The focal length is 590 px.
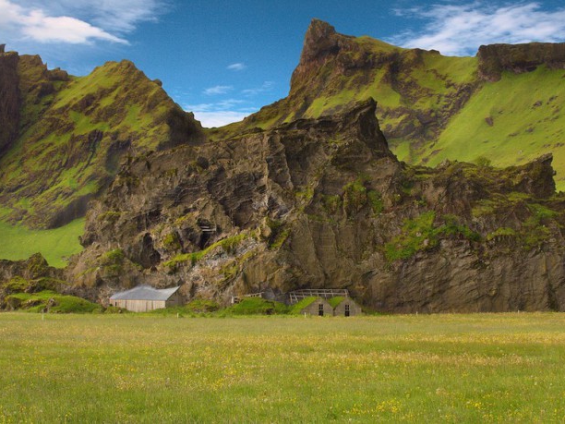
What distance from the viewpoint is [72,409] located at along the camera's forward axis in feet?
60.8

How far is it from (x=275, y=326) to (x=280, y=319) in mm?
18431

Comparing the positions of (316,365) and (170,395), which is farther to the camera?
(316,365)

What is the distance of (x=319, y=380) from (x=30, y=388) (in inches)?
438

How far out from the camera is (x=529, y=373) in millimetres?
25598

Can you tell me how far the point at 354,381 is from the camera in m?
23.8

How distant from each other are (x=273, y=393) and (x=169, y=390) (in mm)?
3945

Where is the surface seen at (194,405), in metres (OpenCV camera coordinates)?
(-2.87, 6.32, 19.21)

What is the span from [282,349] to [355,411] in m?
17.5

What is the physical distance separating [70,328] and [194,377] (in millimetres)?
34955

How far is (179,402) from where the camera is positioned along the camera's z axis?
19.8 metres

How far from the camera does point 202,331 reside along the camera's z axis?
52.7 meters

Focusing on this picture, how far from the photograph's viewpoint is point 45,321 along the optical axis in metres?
67.8

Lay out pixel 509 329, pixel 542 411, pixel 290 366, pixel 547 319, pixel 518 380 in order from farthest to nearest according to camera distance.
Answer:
pixel 547 319, pixel 509 329, pixel 290 366, pixel 518 380, pixel 542 411

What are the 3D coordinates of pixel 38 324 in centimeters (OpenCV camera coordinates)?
(-2537, 1172, 6155)

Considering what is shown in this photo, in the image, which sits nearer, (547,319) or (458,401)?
(458,401)

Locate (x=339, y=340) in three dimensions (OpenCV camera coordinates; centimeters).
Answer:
(402, 910, 4166)

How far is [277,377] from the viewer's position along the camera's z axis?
81.1 ft

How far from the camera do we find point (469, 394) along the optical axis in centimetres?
2081

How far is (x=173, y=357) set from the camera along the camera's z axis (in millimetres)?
31960

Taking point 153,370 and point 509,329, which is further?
point 509,329

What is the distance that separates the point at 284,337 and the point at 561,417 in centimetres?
2772

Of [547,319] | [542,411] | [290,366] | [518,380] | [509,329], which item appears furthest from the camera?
[547,319]
